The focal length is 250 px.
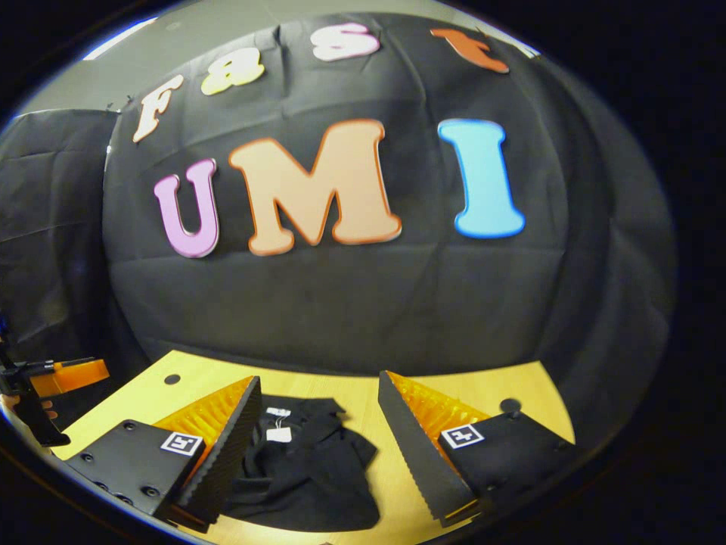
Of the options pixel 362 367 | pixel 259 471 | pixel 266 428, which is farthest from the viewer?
pixel 362 367

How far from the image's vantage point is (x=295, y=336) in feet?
2.043

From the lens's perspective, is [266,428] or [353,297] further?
[353,297]

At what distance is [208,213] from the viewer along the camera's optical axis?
533 mm

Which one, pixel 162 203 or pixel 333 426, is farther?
pixel 162 203

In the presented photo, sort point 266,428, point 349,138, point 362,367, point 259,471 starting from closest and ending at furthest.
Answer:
point 259,471 → point 266,428 → point 349,138 → point 362,367

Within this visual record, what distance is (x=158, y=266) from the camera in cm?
61.2

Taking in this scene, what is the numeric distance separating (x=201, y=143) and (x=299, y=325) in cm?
61.8

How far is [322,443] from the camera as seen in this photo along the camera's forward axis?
0.313 meters

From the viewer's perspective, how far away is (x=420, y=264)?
551mm

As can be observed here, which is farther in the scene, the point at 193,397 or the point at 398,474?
the point at 193,397

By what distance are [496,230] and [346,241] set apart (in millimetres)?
344

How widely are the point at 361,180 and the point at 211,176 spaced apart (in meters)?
0.369

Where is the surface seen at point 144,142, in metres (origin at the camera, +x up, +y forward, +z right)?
(0.530, 0.472, -0.663)

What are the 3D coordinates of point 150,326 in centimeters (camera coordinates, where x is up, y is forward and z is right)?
(-22.9, 70.8, -84.1)

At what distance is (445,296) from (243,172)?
1.870 feet

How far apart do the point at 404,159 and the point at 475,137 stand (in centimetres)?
19.0

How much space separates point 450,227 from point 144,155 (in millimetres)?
929

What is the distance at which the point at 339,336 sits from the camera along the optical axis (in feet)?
2.010

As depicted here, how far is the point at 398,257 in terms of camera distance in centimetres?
55.2

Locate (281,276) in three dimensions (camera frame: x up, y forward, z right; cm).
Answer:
(-0.9, 57.6, -19.2)

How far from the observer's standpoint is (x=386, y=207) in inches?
20.59

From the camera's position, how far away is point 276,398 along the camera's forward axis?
1.469 feet
